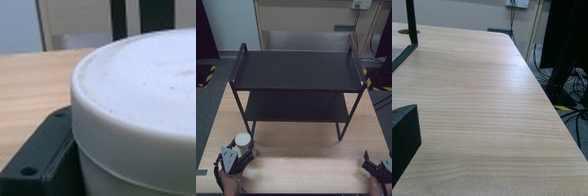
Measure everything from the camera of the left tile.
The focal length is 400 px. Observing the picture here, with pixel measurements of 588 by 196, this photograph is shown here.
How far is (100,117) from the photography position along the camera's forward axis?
65 mm

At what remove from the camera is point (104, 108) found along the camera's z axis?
6.6 centimetres

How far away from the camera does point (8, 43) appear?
148.9cm

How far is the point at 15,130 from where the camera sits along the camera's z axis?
1.042ft

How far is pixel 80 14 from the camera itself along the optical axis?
1.48 metres

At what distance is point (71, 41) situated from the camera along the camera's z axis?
151.8cm

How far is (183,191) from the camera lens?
59 millimetres

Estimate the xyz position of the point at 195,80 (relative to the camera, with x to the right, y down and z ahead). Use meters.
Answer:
(0.018, -0.003, 0.073)

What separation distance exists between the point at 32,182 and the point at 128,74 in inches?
1.02

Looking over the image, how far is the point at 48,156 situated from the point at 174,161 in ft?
0.09

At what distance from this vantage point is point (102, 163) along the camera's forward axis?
6.8 cm

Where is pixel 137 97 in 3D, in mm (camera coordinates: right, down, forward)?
(7, 0, 68)

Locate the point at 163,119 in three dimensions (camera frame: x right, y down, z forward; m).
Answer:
(0.010, 0.003, 0.061)

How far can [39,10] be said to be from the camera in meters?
1.47
